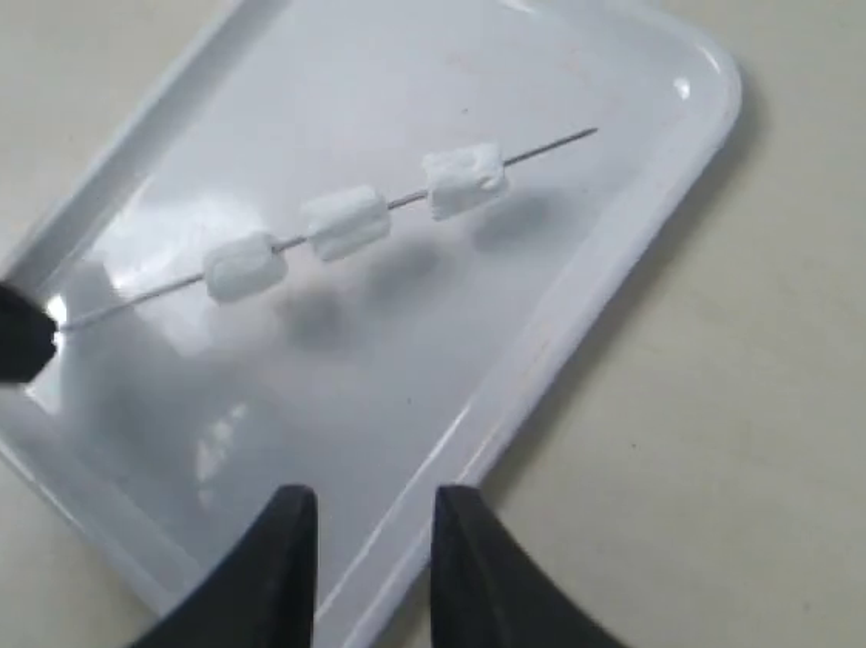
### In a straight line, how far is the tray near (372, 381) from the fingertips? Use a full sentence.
The distance separating the tray near (372, 381) from the fingertips is 13.6 centimeters.

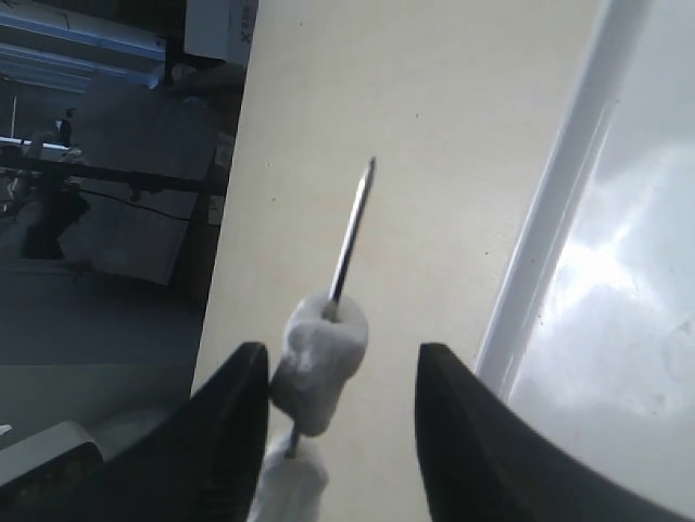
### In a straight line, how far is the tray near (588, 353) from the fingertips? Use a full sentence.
The distance separating the tray near (588, 353) from the fingertips is 13.5 centimeters.

